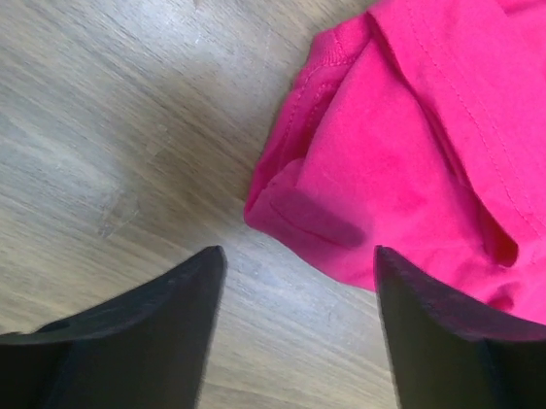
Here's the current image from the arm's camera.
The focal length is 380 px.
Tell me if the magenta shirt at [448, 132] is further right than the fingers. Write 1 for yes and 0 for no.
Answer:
1
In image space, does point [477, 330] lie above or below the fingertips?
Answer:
Point [477, 330] appears below the fingertips in the image.
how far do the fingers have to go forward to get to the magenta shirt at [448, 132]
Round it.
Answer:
Along the tool axis, the magenta shirt at [448, 132] sits beyond the tool tip by 2in.
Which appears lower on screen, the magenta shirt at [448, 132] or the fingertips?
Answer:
The fingertips are lower in the picture.
